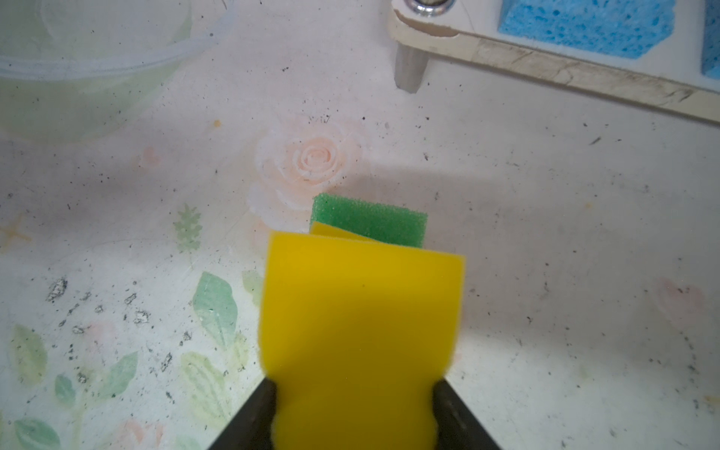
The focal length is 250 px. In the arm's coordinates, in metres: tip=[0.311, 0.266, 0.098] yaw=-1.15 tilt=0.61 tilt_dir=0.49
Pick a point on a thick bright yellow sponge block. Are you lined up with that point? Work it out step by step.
Thick bright yellow sponge block: at (361, 310)
Spot straight below the gripper: (350, 382)
Gap right in the picture ~ 0.004 m
Gap up in the picture ~ 0.026 m
Picture right, in the arm's axes = (cos(yaw), sin(yaw)) = (cos(-1.15), sin(-1.15)) = (0.408, -0.913)
Picture up, in the arm's axes = (-sin(yaw), cos(yaw)) = (0.913, 0.408)
Move = gap right * picture right + gap up * picture up = 0.004 * (0.408, -0.913) + 0.026 * (0.913, 0.408) = (0.025, 0.007) m
Target = tip + move = (0.311, 0.266) + (0.025, 0.007) = (0.336, 0.273) m
Distance to move = sqrt(0.025**2 + 0.007**2) = 0.026 m
Lined up (within 0.02 m)? 0.026 >= 0.02, so no
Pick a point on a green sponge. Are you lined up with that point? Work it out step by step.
Green sponge: at (388, 224)
Spot straight below the gripper: (350, 382)
Gap right in the picture ~ 0.020 m
Gap up in the picture ~ 0.064 m
Picture right, in the arm's axes = (cos(yaw), sin(yaw)) = (cos(-1.15), sin(-1.15)) = (0.408, -0.913)
Picture up, in the arm's axes = (-sin(yaw), cos(yaw)) = (0.913, 0.408)
Move = gap right * picture right + gap up * picture up = 0.020 * (0.408, -0.913) + 0.064 * (0.913, 0.408) = (0.067, 0.008) m
Target = tip + move = (0.311, 0.266) + (0.067, 0.008) = (0.378, 0.274) m
Distance to move = sqrt(0.067**2 + 0.008**2) = 0.067 m
Lined up (within 0.02 m)? 0.067 >= 0.02, so no
